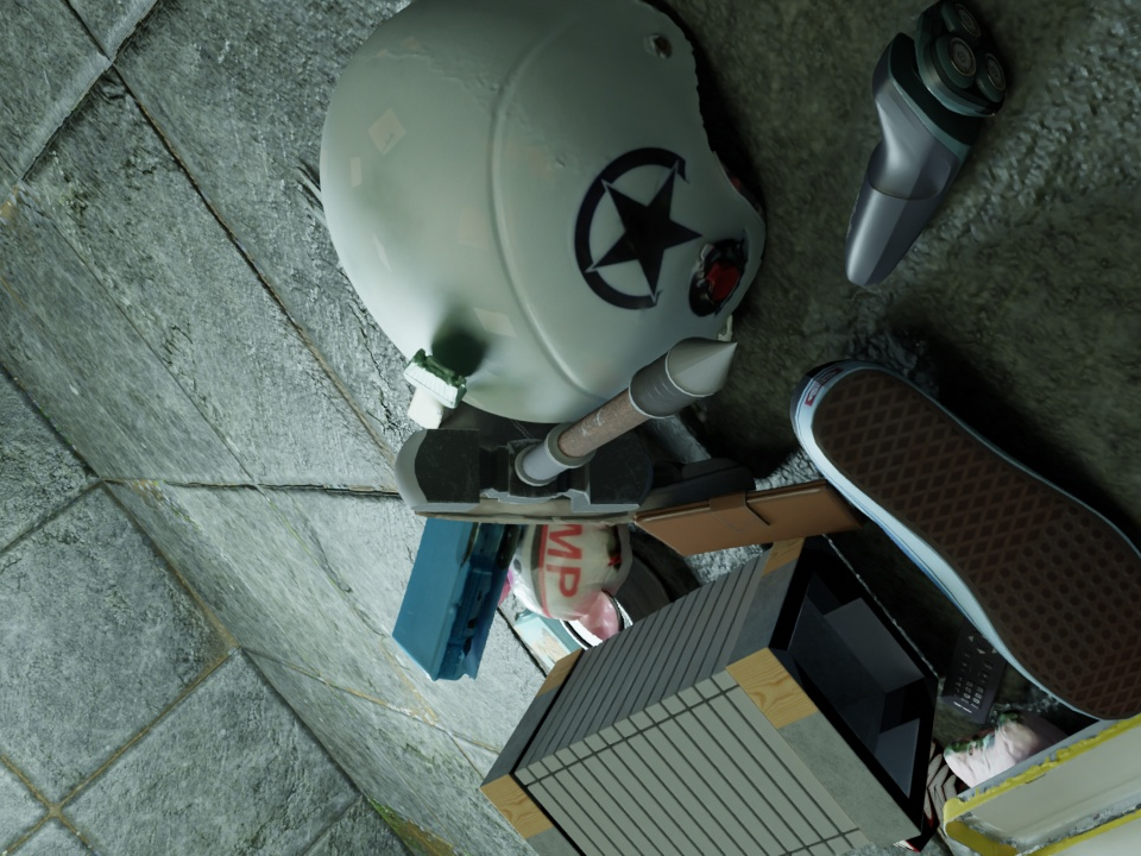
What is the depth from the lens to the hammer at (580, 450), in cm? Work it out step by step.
Edges: (395, 474), (734, 356)
True size parallel to the image plane: about 17.1 cm
Size in the image = sqrt((734 - 395)^2 + (474 - 356)^2) = 359 px
Focal length: about 1090 px
Distance = focal length * true size / size in the image = 1090 * 17.1 / 359 = 51.9 cm
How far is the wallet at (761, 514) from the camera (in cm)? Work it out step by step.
Edges: (651, 535), (846, 504)
True size parallel to the image plane: about 12.1 cm
Size in the image = sqrt((846 - 651)^2 + (535 - 504)^2) = 197 px
Distance = focal length * true size / size in the image = 1090 * 12.1 / 197 = 66.9 cm
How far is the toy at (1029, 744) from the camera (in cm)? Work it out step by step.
Edges: (940, 815), (1111, 724)
True size parallel to the image plane: about 12.1 cm
Size in the image = sqrt((1111 - 940)^2 + (815 - 724)^2) = 194 px
Distance = focal length * true size / size in the image = 1090 * 12.1 / 194 = 68.0 cm
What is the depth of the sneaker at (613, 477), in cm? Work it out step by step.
Edges: (400, 451), (753, 490)
True size parallel to the image plane: about 24.1 cm
Size in the image = sqrt((753 - 400)^2 + (490 - 451)^2) = 355 px
Distance = focal length * true size / size in the image = 1090 * 24.1 / 355 = 74.0 cm
